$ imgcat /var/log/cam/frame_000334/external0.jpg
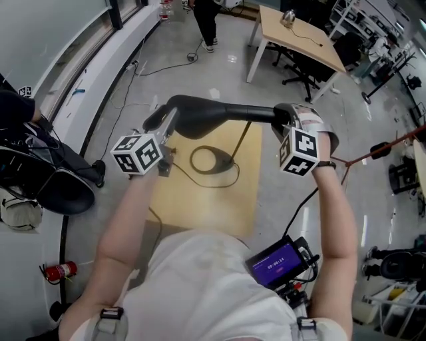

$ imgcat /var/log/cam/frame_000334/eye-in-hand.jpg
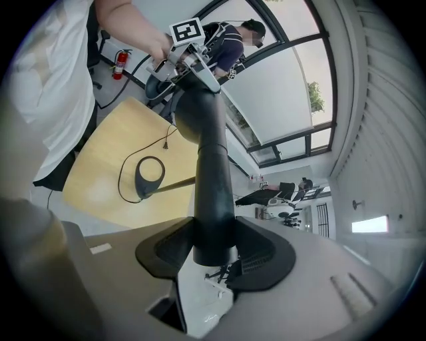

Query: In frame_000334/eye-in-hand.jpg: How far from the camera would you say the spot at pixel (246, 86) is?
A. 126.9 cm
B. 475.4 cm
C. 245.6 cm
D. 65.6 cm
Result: A. 126.9 cm
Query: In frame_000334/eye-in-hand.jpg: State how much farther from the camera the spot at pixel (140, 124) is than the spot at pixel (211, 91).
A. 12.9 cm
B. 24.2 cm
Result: B. 24.2 cm
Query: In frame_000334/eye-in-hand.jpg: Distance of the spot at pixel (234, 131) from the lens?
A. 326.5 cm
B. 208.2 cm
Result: B. 208.2 cm
